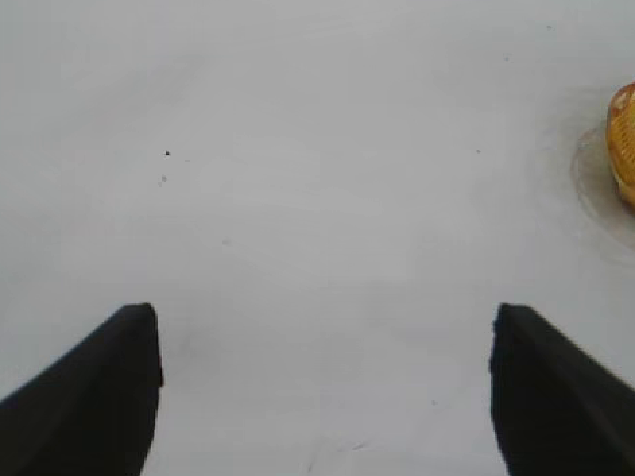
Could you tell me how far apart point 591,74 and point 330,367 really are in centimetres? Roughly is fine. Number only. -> 28
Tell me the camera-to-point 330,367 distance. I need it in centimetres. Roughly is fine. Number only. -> 35
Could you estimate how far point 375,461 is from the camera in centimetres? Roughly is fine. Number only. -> 33
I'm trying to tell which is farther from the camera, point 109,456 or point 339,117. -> point 339,117
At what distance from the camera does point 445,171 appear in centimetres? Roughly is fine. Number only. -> 42
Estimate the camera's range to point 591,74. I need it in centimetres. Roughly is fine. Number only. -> 47
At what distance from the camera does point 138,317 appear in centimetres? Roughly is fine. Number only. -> 11
